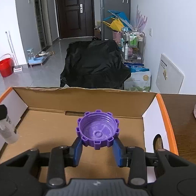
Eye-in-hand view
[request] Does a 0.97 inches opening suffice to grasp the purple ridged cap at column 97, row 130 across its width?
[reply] No.
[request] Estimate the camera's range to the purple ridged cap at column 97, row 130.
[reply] About 6.5 inches.
